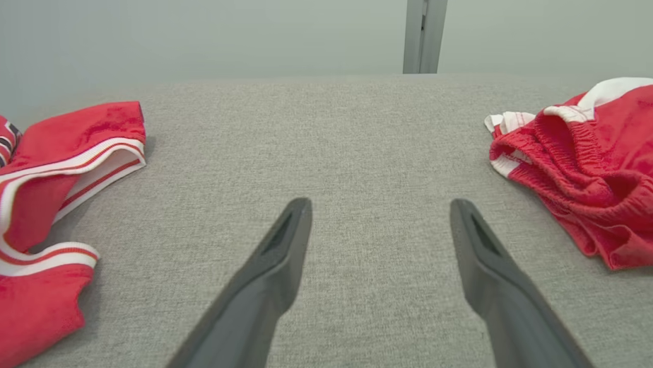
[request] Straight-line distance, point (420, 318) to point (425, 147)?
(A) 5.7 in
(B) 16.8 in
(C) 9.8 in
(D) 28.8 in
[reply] (A) 5.7 in
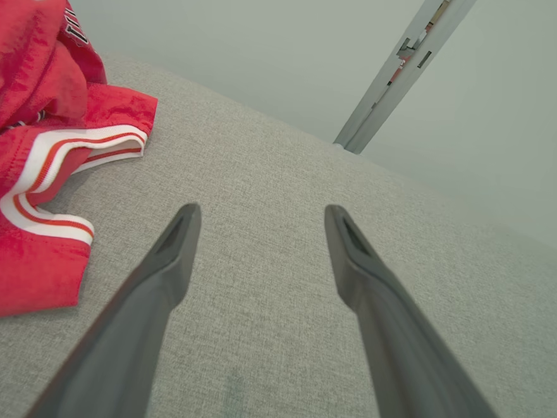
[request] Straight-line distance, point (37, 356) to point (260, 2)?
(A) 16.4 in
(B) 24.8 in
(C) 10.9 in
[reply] (B) 24.8 in
